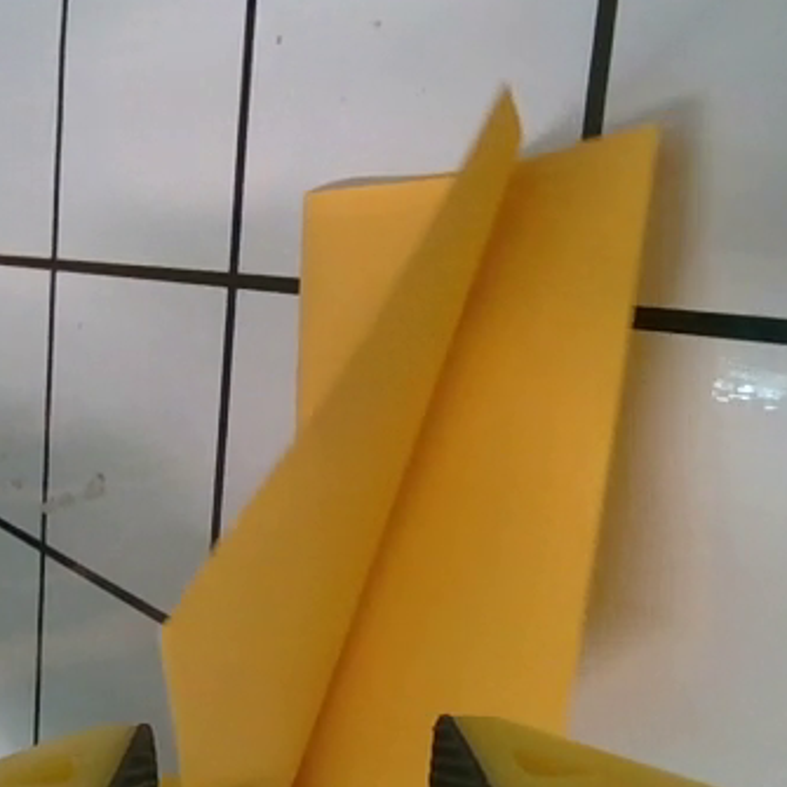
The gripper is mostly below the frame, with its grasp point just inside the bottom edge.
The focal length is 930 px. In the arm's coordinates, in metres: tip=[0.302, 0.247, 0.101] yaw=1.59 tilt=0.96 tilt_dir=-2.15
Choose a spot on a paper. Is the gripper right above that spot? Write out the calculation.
Paper: pixel (398, 581)
Going straight down, the gripper lands at: (711, 633)
Gap right in the picture ≈ -0.064 m
Gap up in the picture ≈ 0.003 m
Picture right, in the arm's axes = (cos(yaw), sin(yaw)) = (cos(1.59), sin(1.59)) = (-0.019, 1.000)
Picture up, in the arm's axes = (-sin(yaw), cos(yaw)) = (-1.000, -0.019)
Move = gap right × picture right + gap up × picture up = -0.064 × (-0.019, 1.000) + 0.003 × (-1.000, -0.019) = (-0.002, -0.064) m
Target = tip + move = (0.302, 0.247) + (-0.002, -0.064) = (0.300, 0.183) m
Distance to move = √((-0.002)² + (-0.064)²) = 0.064 m
Lined up (within 0.02 m)? 0.064 ≥ 0.02, so no
